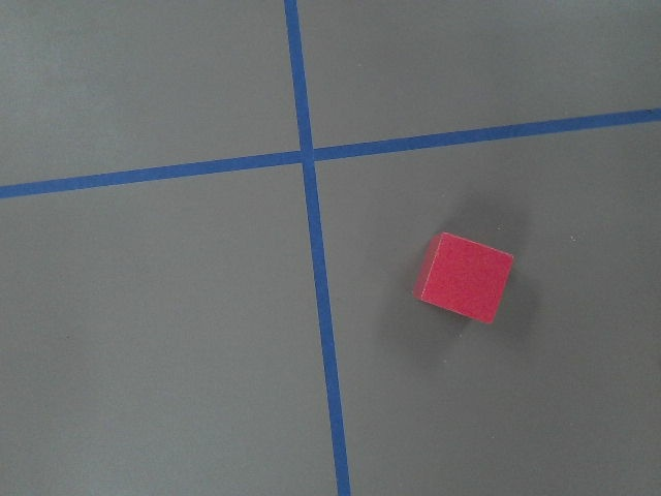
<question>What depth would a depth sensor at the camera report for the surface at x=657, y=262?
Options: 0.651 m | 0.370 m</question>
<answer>0.370 m</answer>
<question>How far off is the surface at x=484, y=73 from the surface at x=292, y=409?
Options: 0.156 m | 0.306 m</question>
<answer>0.306 m</answer>
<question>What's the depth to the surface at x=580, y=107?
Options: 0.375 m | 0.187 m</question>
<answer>0.375 m</answer>
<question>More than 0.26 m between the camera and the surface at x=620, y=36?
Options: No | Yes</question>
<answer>Yes</answer>
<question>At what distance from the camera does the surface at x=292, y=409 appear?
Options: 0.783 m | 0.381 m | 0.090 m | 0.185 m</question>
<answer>0.381 m</answer>
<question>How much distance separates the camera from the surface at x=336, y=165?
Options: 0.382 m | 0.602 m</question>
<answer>0.382 m</answer>
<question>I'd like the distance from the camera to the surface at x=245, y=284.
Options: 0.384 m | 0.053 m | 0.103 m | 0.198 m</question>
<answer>0.384 m</answer>
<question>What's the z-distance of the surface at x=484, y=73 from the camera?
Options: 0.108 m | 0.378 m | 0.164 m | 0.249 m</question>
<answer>0.378 m</answer>
